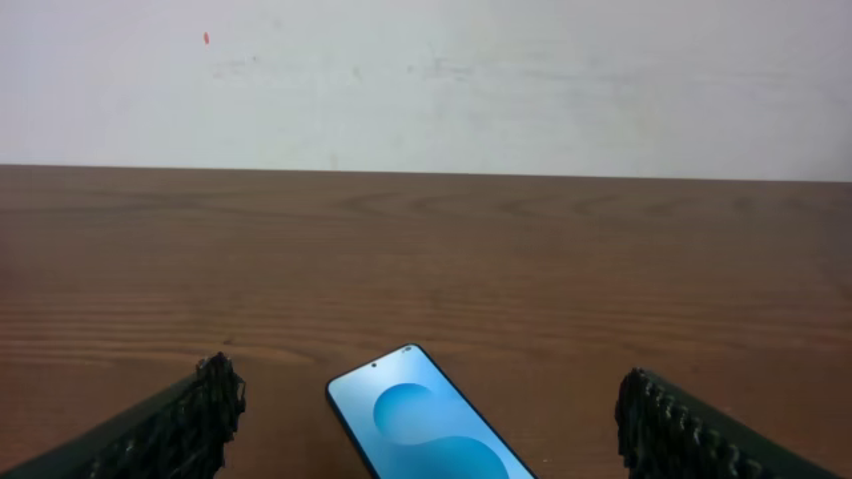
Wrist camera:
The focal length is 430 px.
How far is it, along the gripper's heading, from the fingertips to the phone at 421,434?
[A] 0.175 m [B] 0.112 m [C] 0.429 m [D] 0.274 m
[B]
